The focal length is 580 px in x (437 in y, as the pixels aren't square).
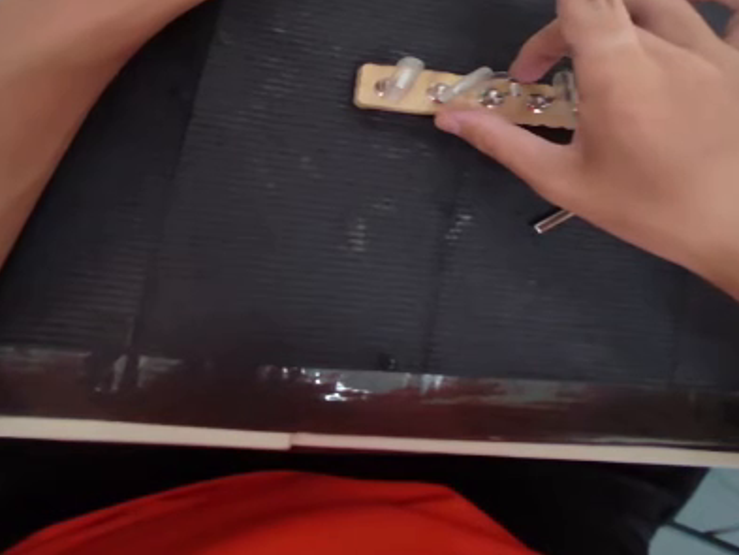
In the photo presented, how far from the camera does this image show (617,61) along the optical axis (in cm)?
16.0

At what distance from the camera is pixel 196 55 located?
0.668 ft

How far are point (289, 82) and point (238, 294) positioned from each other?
0.367 ft

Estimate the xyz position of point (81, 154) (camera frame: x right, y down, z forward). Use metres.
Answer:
(-0.107, -0.059, 0.206)

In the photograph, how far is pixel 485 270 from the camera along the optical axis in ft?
0.851

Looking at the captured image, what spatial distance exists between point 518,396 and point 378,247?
0.104 meters

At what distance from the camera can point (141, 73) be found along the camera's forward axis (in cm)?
19.9

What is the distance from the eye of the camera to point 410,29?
0.724 ft

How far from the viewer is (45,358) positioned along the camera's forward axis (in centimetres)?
22.6

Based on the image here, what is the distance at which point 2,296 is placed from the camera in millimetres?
217

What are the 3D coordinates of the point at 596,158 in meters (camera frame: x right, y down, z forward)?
(0.073, -0.050, 0.183)

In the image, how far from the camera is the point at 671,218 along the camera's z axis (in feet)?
0.598

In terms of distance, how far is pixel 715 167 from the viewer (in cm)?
16.6

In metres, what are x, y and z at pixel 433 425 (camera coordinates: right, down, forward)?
(0.026, 0.074, 0.273)
